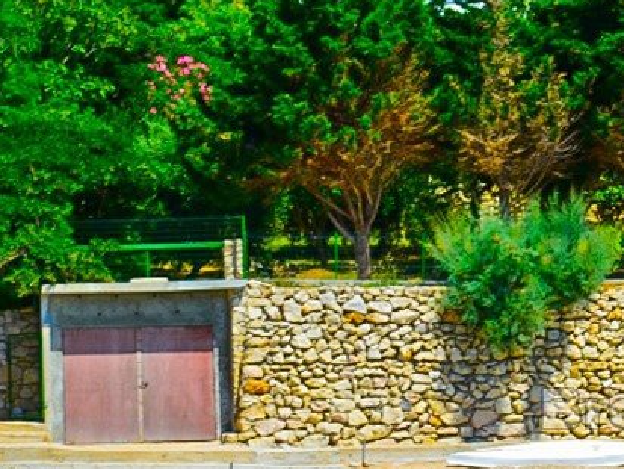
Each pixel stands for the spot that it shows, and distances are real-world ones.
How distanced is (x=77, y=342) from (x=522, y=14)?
1104 cm

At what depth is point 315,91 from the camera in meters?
38.6

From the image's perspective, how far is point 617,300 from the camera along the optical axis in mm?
37657

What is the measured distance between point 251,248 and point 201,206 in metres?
1.75

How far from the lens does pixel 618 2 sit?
40.3 metres

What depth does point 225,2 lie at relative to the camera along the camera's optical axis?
50672 mm

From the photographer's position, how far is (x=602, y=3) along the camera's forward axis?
40.6 metres

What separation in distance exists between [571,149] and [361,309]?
5657 millimetres

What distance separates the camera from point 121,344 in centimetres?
3790

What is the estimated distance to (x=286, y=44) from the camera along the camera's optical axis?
39.0 m

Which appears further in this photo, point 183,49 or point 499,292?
point 183,49

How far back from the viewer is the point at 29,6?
4419 cm

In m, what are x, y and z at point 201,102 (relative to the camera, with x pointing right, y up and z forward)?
(-2.06, 2.47, 40.94)

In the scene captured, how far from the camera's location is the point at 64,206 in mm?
38253

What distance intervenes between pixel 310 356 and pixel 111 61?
931 cm

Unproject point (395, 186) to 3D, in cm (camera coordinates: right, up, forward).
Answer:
(161, 92, 4232)

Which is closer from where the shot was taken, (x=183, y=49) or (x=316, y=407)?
(x=316, y=407)

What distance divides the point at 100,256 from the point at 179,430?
130 inches

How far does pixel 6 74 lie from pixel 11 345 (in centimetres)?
601

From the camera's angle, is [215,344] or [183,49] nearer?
[215,344]

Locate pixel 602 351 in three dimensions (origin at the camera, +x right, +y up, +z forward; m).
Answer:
(4.99, -2.02, 37.45)
